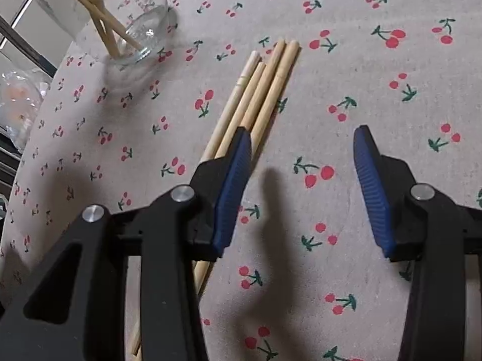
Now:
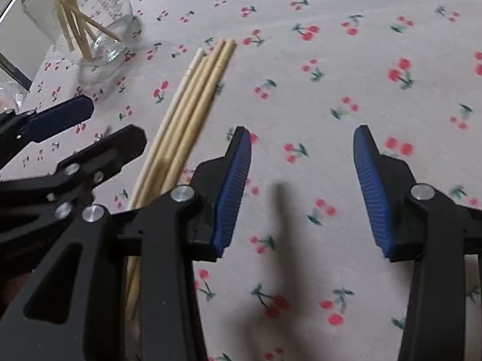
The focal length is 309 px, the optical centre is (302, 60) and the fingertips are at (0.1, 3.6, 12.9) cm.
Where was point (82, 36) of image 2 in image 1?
[107, 30]
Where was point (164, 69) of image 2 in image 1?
[207, 73]
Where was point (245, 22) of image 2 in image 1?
[309, 20]
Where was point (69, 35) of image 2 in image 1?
[92, 29]
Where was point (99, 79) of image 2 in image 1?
[128, 80]
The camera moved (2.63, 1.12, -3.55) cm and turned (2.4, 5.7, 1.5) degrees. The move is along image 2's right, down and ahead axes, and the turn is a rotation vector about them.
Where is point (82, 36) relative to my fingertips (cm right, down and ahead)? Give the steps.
Match in image 1: (107, 30)
Lens distortion: too large to triangulate
Estimated depth ≈ 21.5 cm
Right of the camera ≈ -19.0 cm
Down from the camera ≈ -2.1 cm
From the fingertips = (right, down, depth) - fingertips = (-19.0, -2.1, 21.5) - (0.1, 3.6, 12.9) = (-19.1, -5.7, 8.6) cm
Between the fingers? no
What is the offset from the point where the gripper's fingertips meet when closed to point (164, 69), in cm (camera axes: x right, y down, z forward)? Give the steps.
Match in image 1: (207, 73)
Lens distortion: significant, but it mostly cancels in the depth
Without the rotation = (207, 73) rotated by (-2.4, -5.7, -1.5) degrees = (172, 90)
Shift in y = 90 - 69 = 21 px
Pixels from centre = 90 - 60 = 30 px
Depth = (focal length * move down - pixels from centre * move ahead) / shift = (309 * 1.12 - 30 * (-3.55)) / 21 = (346.08 - (-106.5)) / 21 = 452.58 / 21 = 21.6 cm
Right of the camera ≈ -10.4 cm
Down from the camera ≈ 0.6 cm
From the fingertips = (right, down, depth) - fingertips = (-10.4, 0.6, 21.6) - (0.1, 3.6, 12.9) = (-10.5, -3.0, 8.7) cm
Between the fingers? no
